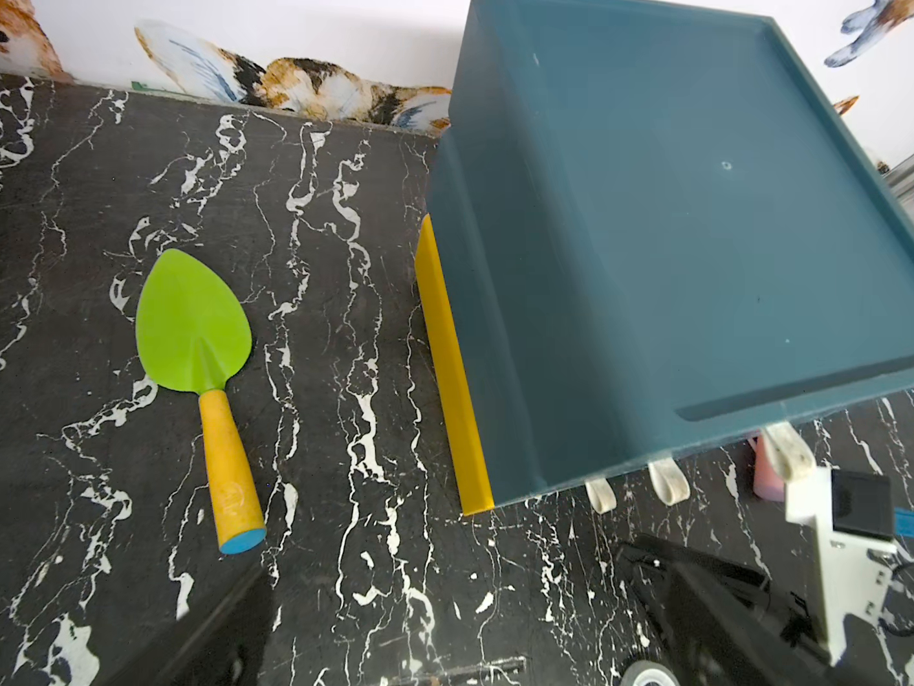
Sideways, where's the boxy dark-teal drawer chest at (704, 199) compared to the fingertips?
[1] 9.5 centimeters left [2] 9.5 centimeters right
[2]
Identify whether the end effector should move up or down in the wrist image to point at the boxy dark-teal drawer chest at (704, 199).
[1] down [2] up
[2]
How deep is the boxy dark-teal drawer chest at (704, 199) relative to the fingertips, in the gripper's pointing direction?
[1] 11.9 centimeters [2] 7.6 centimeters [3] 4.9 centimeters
[1]
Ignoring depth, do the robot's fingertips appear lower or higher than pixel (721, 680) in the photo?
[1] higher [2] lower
[1]
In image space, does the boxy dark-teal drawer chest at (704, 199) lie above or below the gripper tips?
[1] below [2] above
[2]
